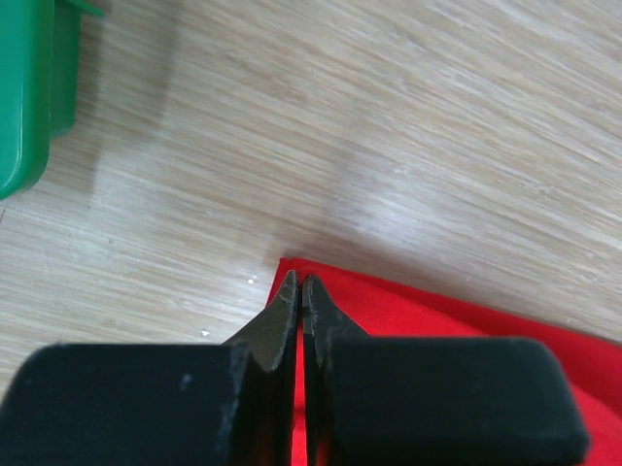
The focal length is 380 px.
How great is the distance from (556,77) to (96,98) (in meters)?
0.206

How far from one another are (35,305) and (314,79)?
0.169 meters

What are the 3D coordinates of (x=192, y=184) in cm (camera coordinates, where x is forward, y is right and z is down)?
(17.2, -5.4, -2.3)

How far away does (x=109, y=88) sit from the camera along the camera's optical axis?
15.6 cm

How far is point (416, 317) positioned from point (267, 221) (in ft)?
0.310

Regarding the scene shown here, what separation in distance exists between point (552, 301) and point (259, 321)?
0.640ft

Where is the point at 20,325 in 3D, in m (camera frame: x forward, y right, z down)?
(0.184, -0.142, 0.044)

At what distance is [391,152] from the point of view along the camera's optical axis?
17.9 cm

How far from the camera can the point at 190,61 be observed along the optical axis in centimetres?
15.7

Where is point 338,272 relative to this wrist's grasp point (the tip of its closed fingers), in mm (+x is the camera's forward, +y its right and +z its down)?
(43, 17, 0)

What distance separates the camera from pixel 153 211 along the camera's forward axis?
0.571ft

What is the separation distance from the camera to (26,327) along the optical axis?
0.605 feet

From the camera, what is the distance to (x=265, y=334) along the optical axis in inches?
3.41

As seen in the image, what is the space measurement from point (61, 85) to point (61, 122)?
0.046ft

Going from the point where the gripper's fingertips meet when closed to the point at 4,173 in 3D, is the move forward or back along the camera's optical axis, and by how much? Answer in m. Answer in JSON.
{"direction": "back", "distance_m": 0.043}

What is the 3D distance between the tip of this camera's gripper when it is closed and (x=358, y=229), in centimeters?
5.2

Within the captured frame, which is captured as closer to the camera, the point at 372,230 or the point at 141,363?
the point at 141,363

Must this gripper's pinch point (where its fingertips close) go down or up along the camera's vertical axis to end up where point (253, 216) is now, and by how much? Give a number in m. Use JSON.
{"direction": "up", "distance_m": 0.027}

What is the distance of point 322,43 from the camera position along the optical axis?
160 mm

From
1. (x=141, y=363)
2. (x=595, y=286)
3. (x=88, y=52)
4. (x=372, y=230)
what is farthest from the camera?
(x=595, y=286)

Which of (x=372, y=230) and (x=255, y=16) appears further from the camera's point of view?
(x=372, y=230)

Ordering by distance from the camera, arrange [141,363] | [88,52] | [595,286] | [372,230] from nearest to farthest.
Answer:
[141,363], [88,52], [372,230], [595,286]

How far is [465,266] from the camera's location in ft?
0.665

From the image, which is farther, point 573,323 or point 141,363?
point 573,323

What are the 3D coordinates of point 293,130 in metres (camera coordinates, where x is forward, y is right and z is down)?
(0.170, -0.008, -0.047)

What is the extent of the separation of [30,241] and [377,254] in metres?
0.163

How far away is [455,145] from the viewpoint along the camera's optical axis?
0.181 meters
